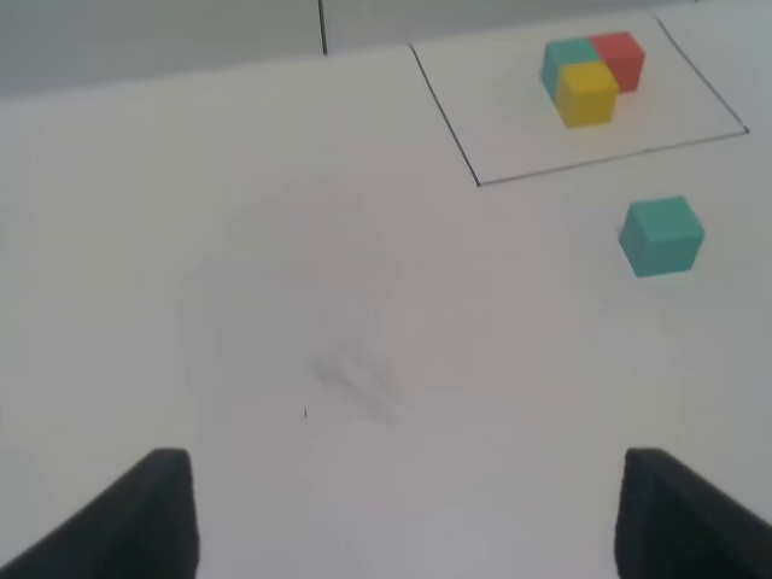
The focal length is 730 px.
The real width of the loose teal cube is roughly two inches.
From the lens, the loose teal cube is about twenty inches away.
